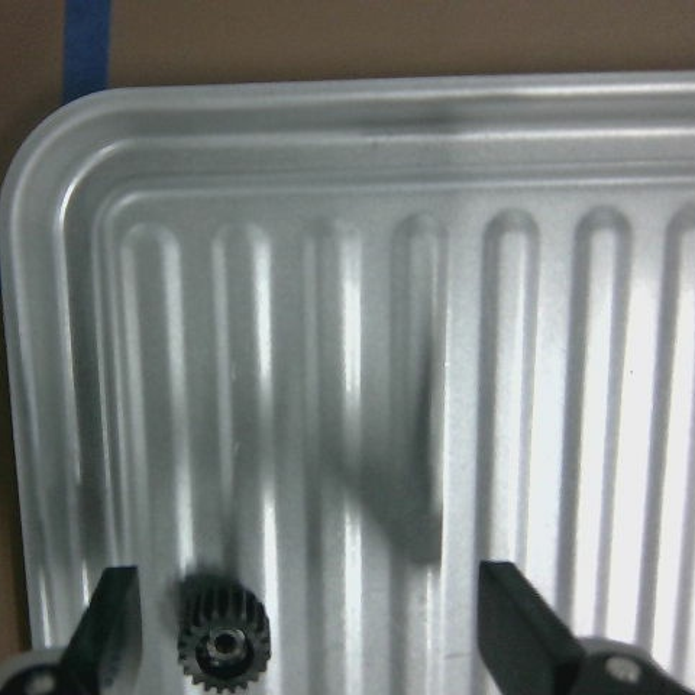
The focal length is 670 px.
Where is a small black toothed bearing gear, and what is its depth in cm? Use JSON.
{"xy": [222, 645], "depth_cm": 15.8}
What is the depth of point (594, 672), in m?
0.105
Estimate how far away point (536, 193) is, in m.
0.150
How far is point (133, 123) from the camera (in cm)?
14.3
